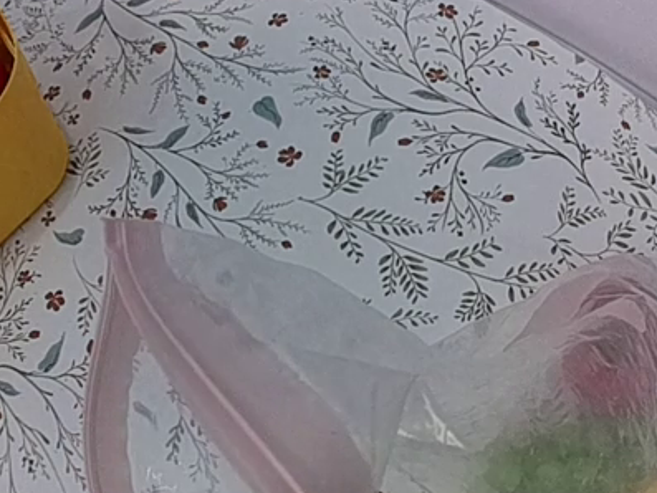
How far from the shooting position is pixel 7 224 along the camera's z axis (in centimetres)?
37.6

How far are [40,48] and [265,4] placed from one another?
0.743 ft

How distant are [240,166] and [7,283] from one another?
7.93 inches

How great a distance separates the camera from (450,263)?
1.183 ft

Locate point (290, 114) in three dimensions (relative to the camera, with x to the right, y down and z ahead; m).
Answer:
(-0.029, -0.099, 0.417)

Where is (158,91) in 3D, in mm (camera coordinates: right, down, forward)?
(-141, -126, 438)

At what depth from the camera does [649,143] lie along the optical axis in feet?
1.26

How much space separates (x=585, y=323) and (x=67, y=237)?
36.6 cm

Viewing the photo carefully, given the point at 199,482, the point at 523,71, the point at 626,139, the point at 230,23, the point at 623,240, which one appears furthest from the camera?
the point at 230,23

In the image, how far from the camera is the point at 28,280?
15.02 inches

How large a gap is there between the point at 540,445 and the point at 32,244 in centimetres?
38.0

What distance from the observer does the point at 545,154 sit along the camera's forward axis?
386 millimetres

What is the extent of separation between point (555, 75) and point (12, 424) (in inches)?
19.14

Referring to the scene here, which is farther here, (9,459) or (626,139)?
(626,139)

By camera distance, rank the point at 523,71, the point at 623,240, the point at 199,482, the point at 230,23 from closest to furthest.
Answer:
the point at 199,482, the point at 623,240, the point at 523,71, the point at 230,23

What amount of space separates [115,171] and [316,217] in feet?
0.54

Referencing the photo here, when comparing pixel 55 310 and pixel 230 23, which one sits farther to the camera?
pixel 230 23

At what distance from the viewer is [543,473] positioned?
0.29 metres

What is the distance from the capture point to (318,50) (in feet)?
1.45

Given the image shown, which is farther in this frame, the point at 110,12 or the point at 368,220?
the point at 110,12

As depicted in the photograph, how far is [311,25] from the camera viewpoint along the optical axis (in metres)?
0.45

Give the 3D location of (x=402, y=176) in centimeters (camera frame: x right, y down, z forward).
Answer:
(5.2, -4.9, 38.9)

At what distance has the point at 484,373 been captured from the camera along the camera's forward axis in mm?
328
